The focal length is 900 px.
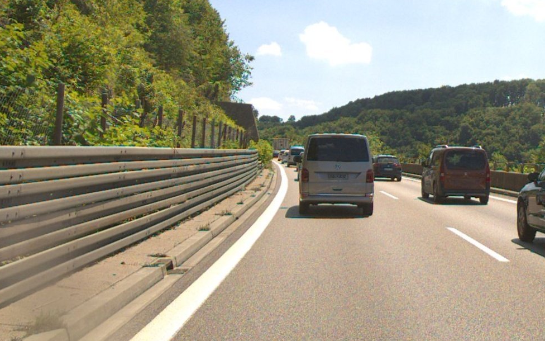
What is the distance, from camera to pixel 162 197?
15587 mm

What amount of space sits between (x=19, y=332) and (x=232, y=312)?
7.28ft

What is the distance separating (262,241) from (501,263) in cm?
454

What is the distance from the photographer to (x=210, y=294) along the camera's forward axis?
32.5 ft

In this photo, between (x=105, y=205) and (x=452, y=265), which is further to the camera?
(x=452, y=265)

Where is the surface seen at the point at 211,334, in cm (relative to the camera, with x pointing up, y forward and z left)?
(-131, 775, 51)

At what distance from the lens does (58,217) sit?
11252mm

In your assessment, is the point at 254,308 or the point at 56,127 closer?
the point at 254,308

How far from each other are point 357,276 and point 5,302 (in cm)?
467

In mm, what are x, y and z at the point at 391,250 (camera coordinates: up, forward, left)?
(-1221, 14357, -1905)

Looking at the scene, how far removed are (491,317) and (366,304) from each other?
52.6 inches

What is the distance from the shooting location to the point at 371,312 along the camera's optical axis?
883 cm

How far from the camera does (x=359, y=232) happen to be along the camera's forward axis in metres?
17.7

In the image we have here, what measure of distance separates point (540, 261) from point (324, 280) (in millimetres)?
3673

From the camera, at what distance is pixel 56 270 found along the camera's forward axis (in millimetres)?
9452

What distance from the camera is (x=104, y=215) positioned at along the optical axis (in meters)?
11.6

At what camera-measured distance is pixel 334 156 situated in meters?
21.4

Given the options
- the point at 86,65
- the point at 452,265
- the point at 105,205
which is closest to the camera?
the point at 105,205

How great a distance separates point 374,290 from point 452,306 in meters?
1.40

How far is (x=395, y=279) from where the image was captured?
36.3ft

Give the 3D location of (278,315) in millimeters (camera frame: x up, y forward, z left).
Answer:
(-1310, 8659, -64)

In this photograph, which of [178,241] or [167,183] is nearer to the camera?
[178,241]

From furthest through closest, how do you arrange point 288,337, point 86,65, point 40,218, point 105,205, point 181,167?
point 86,65, point 181,167, point 105,205, point 40,218, point 288,337
